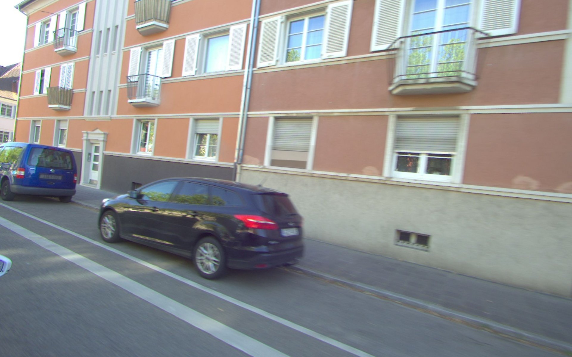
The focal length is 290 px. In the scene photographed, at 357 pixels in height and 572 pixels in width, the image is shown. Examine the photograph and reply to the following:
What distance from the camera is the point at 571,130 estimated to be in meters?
5.69

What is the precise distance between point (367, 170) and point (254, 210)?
4.27m

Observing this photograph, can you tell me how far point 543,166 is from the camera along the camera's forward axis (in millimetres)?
5867

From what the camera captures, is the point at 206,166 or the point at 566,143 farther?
the point at 206,166

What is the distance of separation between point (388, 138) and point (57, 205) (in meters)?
10.4

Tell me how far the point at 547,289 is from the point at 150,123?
14039 mm

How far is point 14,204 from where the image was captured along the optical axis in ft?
28.2

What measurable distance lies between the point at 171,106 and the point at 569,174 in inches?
482

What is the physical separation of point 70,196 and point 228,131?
5.65 metres

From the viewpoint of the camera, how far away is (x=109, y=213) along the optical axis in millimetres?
5766

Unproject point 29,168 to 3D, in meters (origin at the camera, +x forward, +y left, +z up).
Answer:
(8.90, 7.82, 0.53)

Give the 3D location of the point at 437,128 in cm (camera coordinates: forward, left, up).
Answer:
(703, -358, 132)

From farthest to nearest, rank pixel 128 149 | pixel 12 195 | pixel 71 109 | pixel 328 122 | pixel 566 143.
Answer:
pixel 71 109 > pixel 128 149 > pixel 12 195 > pixel 328 122 > pixel 566 143

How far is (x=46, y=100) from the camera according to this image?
59.7ft

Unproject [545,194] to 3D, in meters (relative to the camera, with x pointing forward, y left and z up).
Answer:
(5.74, -5.05, -0.15)

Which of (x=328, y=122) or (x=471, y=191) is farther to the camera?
(x=328, y=122)

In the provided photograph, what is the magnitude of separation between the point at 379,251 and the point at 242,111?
19.8 feet

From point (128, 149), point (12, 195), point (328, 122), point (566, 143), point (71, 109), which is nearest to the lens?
point (566, 143)

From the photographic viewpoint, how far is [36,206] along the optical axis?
8.73 meters

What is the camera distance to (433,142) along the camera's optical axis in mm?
7052

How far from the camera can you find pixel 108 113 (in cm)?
1452

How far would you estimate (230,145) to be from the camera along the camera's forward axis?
10.2 metres

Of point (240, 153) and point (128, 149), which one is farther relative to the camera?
point (128, 149)
